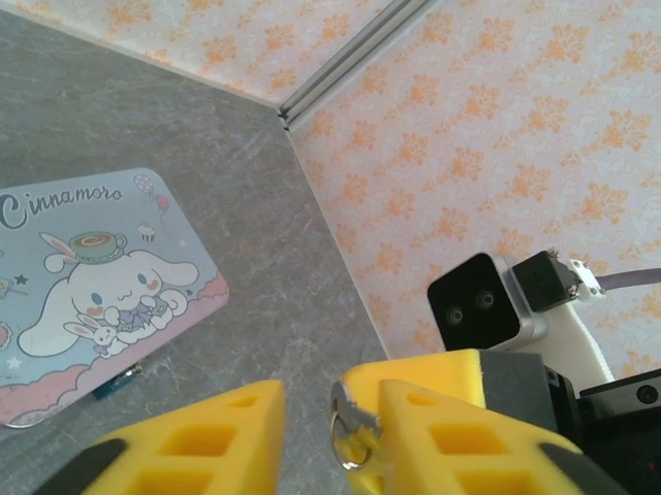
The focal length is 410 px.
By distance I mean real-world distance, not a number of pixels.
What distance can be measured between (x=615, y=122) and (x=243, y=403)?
0.61 m

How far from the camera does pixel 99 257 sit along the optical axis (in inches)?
10.33

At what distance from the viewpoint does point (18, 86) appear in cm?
36.1

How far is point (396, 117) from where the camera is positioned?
683 mm

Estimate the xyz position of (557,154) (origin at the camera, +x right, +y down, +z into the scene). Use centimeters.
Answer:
(31.7, -12.9, 55.2)

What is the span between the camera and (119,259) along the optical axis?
0.894ft

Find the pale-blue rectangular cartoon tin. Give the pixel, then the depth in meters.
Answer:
(93, 298), 0.248 meters

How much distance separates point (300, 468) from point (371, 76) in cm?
60.9

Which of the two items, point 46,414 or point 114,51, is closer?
point 46,414

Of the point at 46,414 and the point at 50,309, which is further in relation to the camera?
the point at 50,309

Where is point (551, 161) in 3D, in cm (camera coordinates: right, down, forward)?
(31.1, -12.0, 55.6)

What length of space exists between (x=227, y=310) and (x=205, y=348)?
52 millimetres

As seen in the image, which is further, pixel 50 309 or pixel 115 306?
pixel 115 306

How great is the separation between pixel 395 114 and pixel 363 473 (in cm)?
65.1

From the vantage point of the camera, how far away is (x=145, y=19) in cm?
49.3

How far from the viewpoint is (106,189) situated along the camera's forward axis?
0.950 ft

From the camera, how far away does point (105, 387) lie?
0.29 metres

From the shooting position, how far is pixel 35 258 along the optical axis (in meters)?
0.23
